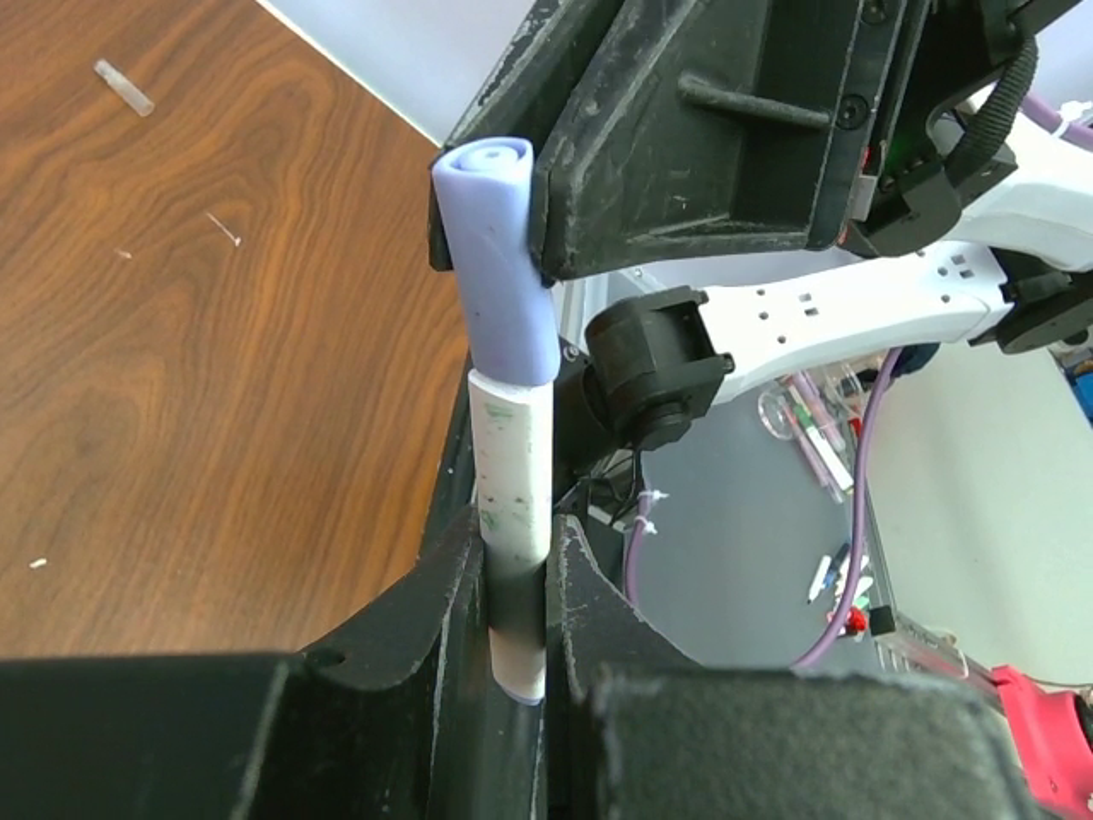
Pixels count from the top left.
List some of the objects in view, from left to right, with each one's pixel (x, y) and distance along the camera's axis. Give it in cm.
red plastic object: [856, 620]; 68.7 cm
red plastic object: [1056, 755]; 77.4 cm

